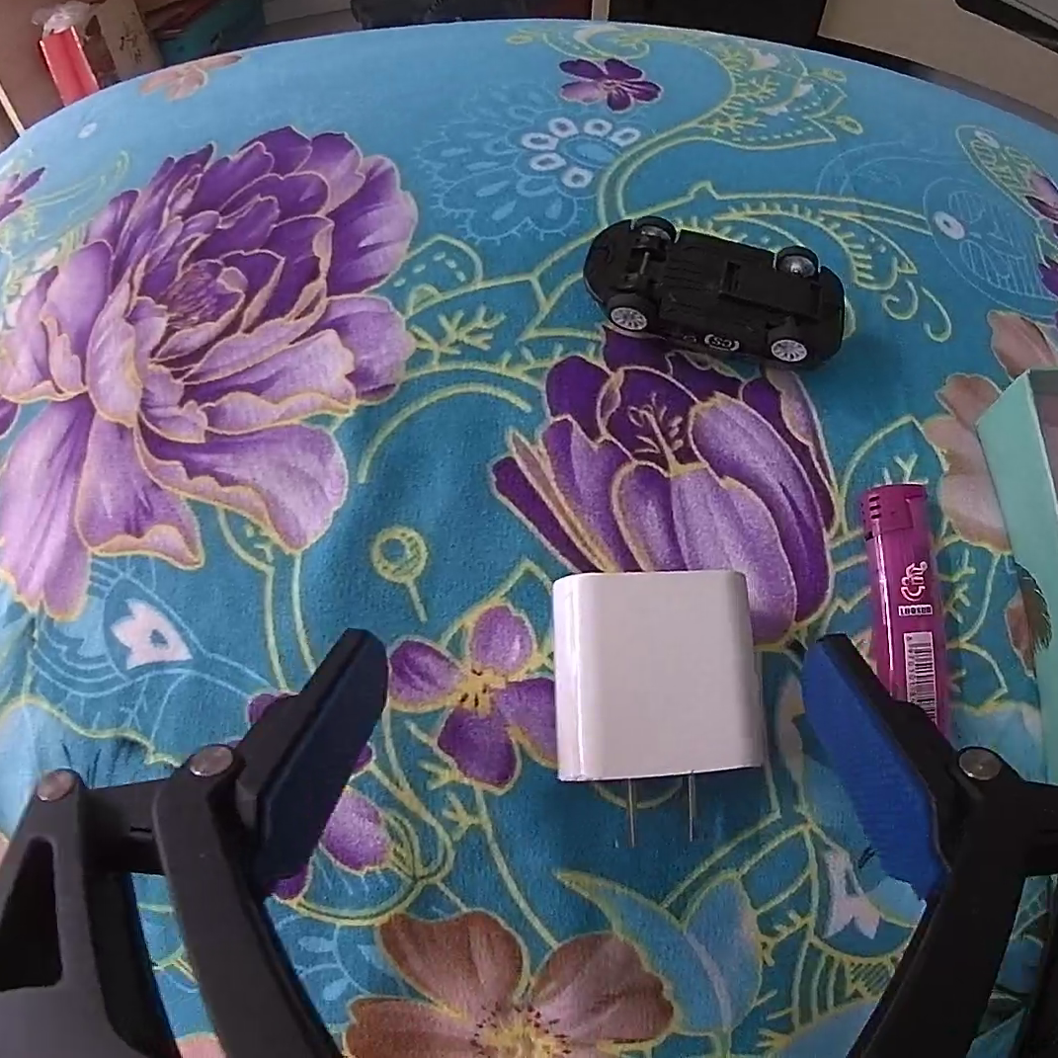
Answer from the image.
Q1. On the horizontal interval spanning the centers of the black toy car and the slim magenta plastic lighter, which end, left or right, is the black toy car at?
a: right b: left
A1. b

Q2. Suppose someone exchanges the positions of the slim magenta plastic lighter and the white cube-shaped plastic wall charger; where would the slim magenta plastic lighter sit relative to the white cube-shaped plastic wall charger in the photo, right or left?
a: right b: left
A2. b

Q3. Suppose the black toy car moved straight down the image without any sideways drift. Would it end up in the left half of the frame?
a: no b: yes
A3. a

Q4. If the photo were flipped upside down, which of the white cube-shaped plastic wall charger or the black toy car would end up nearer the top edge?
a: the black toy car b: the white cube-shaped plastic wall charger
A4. b

